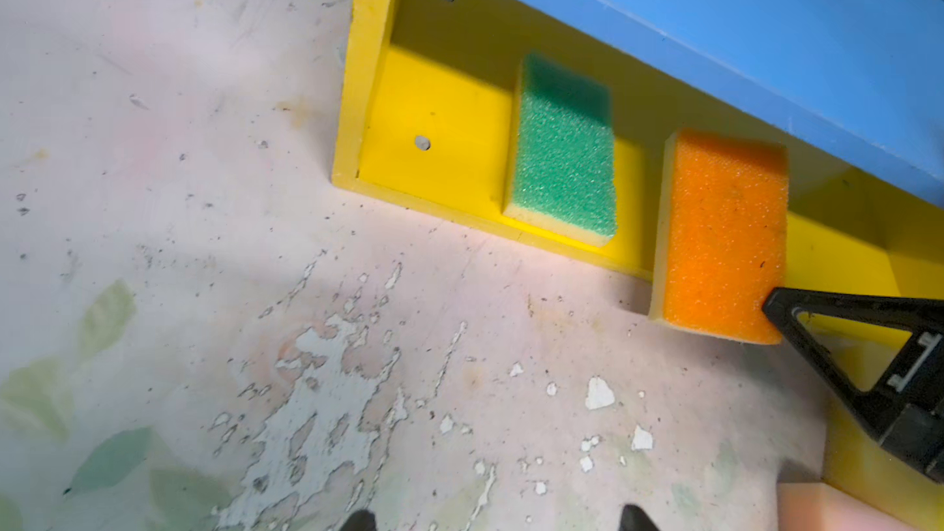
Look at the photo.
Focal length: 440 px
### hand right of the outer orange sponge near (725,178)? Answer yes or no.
No.

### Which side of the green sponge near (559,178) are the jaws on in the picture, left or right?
Left.

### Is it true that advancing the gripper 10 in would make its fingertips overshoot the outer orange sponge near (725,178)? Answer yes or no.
Yes.

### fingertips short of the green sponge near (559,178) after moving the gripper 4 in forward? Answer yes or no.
Yes.

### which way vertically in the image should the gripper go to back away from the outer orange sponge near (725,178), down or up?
Down.

